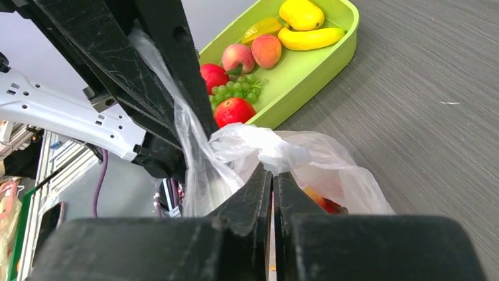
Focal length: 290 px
[request] If a level laser beam moves upward across the image from its bottom, which of the yellow fruit seen at (x=300, y=12) or the red apple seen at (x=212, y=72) does it cross first?
[reply] The red apple
[request] To get the red apple sliding toward the yellow fruit seen at (x=300, y=12), which side of it do I hit, left or right, camera view?
[reply] Left
[request] In this photo, which way should my eyes move to go from the yellow fruit seen at (x=300, y=12) to the red apple, left or right?
[reply] Left
